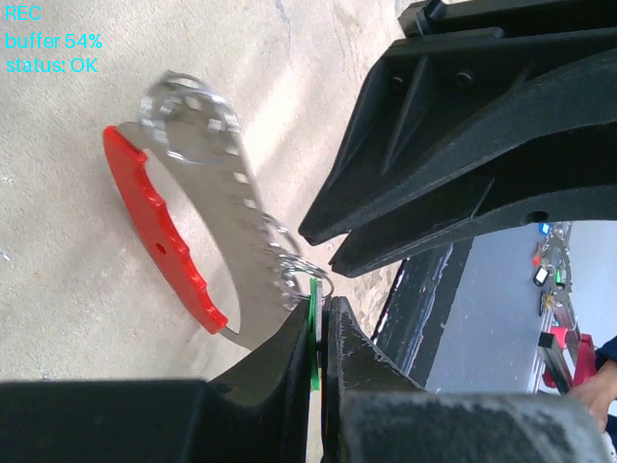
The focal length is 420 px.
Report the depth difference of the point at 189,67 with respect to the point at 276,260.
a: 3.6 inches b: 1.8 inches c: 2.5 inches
b
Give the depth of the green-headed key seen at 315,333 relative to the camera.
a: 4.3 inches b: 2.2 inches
a
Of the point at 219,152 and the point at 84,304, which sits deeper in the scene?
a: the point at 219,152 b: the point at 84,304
b
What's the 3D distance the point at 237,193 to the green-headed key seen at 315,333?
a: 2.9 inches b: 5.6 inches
a
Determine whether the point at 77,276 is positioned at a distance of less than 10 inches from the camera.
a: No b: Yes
b
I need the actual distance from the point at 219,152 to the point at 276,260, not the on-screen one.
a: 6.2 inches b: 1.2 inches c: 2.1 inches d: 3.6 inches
c
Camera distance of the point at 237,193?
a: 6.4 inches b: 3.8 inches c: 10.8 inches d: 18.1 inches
a
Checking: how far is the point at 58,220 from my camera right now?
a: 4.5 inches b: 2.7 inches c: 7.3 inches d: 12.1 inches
c
